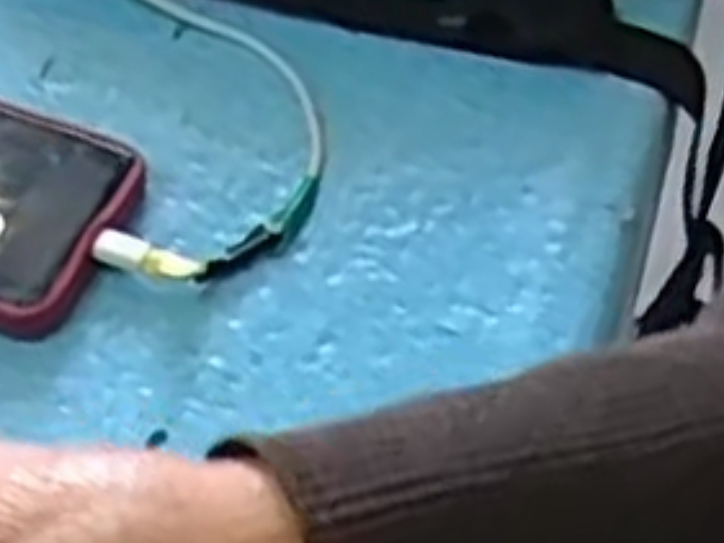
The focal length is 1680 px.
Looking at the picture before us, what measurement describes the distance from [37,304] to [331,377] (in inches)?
3.56

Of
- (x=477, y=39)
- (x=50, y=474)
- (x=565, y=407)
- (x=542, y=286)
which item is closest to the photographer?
(x=50, y=474)

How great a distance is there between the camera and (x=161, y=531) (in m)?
0.259

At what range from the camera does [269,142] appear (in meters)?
0.551

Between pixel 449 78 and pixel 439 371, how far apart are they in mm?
121

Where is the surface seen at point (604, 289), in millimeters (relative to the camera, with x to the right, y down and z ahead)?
(73, 6, 514)

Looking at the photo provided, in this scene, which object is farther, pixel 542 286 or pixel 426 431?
pixel 542 286

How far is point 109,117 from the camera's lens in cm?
55.7

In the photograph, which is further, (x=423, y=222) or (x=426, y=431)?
(x=423, y=222)

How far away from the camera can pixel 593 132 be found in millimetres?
554

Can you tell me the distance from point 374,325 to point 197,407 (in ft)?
0.196

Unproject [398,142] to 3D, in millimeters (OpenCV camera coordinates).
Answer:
(12, -42, 552)

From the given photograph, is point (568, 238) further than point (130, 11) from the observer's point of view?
No

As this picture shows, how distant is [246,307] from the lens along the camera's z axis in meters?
0.509

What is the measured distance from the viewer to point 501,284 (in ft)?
1.687

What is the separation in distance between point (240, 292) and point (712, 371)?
0.222 meters

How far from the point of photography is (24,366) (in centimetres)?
49.5

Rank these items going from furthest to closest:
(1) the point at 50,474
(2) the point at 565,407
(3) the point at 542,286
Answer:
(3) the point at 542,286 > (2) the point at 565,407 > (1) the point at 50,474

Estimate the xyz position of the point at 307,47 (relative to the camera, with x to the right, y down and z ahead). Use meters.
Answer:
(-0.019, -0.077, 0.579)

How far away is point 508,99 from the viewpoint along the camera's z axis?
566mm

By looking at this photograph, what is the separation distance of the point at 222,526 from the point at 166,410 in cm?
22.4

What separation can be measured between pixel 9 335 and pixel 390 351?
11.5 cm

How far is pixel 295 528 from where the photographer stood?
268 millimetres
